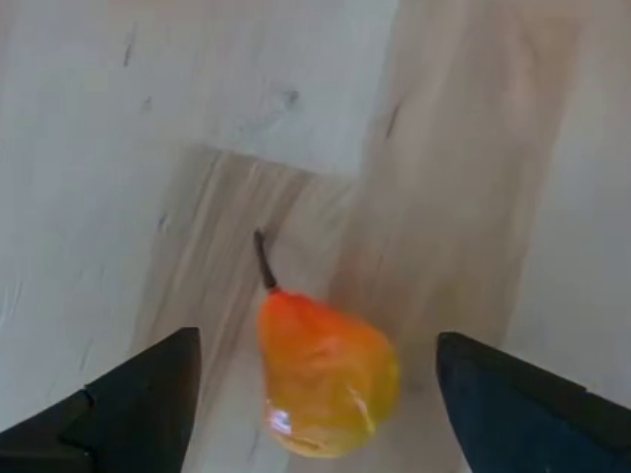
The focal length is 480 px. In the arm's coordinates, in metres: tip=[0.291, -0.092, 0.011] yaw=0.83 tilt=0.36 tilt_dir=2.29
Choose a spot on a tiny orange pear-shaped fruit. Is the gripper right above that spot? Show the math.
Tiny orange pear-shaped fruit: pixel (326, 372)
Spot straight below the gripper: (321, 350)
Offset right in the picture: about -0.001 m
Offset up in the picture: about -0.001 m
Picture right, in the arm's axes = (cos(yaw), sin(yaw)) = (cos(0.83), sin(0.83)) = (0.675, 0.738)
Picture up, in the arm's axes = (-sin(yaw), cos(yaw)) = (-0.738, 0.675)
Move = offset right * picture right + offset up * picture up = -0.001 * (0.675, 0.738) + (-0.001) * (-0.738, 0.675) = (0.000, -0.001) m
Target = tip + move = (0.291, -0.092) + (0.000, -0.001) = (0.291, -0.093) m
Distance to move = sqrt(0.000^2 + (-0.001)^2) = 0.001 m
Lined up (within 0.02 m)? 0.001 < 0.02, so yes
